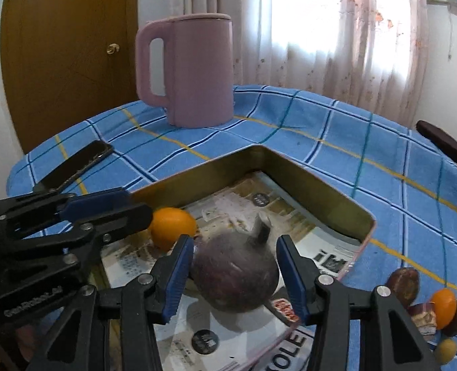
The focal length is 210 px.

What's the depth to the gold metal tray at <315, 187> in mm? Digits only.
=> 177
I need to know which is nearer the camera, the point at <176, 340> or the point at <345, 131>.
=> point at <176, 340>
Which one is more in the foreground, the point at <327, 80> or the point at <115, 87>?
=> point at <115, 87>
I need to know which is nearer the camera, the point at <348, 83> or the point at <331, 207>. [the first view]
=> point at <331, 207>
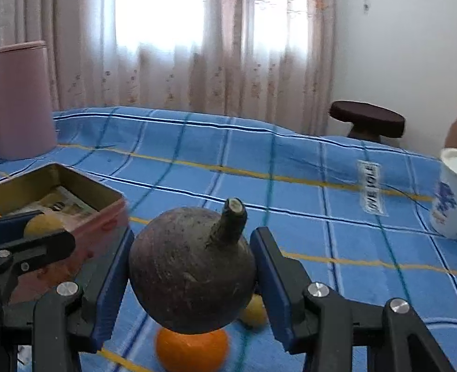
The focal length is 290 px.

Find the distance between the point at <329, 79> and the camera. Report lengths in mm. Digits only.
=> 2260
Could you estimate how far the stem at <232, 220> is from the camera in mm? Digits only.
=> 88
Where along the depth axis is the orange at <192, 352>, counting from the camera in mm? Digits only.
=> 151
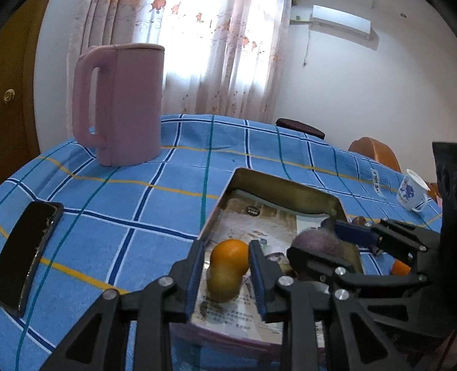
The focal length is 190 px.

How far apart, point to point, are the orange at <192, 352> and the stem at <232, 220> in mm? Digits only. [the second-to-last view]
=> 111
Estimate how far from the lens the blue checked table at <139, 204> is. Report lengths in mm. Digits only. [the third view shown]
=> 209
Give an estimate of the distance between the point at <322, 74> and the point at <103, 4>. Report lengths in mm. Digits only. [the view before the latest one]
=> 1846
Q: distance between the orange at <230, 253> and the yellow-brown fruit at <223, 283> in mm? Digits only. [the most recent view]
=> 25
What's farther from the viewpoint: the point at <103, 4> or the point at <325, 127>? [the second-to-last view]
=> point at <325, 127>
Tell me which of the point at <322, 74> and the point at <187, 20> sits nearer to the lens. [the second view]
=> point at <187, 20>
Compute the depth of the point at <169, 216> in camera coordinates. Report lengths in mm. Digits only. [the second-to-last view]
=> 102
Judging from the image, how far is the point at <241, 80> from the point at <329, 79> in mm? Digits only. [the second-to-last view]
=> 1084
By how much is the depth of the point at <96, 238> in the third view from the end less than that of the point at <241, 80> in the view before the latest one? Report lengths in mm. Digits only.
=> 1509
